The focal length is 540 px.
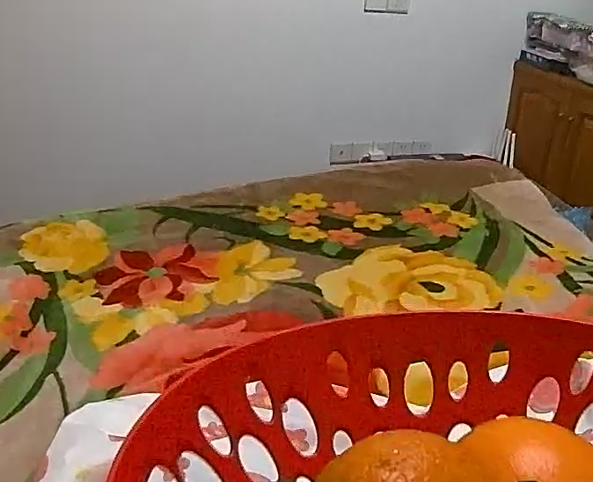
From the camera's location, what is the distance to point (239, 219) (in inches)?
45.32

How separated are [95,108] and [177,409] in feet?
5.903

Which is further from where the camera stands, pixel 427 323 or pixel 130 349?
pixel 130 349

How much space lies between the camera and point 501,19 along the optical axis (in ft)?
6.379

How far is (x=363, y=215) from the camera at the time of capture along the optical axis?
46.24 inches

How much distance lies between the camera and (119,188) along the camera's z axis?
1.922m

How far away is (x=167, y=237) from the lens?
109.7 cm

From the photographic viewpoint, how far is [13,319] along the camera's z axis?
84.4 centimetres

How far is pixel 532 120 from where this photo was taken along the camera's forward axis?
197.6 centimetres

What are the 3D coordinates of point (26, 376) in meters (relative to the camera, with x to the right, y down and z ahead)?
(-0.419, 0.179, 0.733)

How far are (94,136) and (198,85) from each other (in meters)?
0.399

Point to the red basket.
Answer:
(205, 405)

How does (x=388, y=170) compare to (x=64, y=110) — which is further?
(x=64, y=110)

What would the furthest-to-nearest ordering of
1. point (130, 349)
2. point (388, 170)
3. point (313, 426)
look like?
point (388, 170)
point (130, 349)
point (313, 426)

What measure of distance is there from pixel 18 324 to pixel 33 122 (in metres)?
1.142

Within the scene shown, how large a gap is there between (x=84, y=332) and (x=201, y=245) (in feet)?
1.017

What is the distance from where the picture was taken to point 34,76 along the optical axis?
164.9 centimetres

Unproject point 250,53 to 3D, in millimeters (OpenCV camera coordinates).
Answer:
(-182, -660, 1821)
